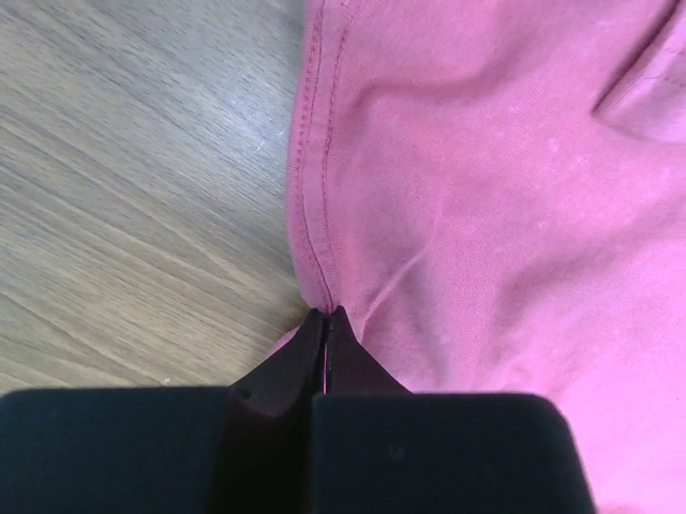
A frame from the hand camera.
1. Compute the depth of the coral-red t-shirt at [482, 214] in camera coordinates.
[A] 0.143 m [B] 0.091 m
A
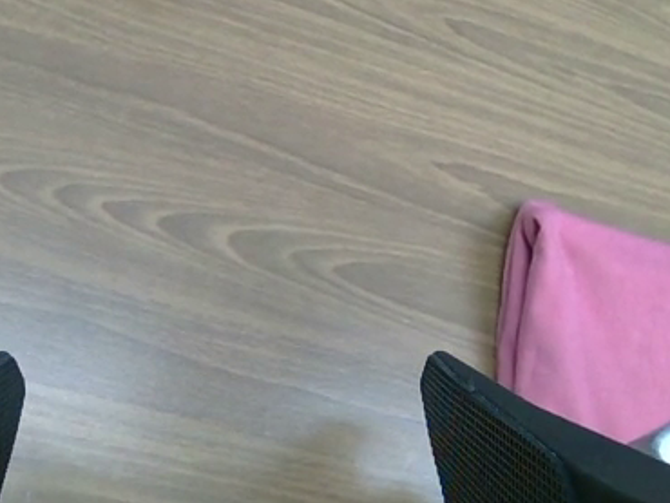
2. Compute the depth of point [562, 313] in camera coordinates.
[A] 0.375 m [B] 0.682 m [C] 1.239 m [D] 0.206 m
A
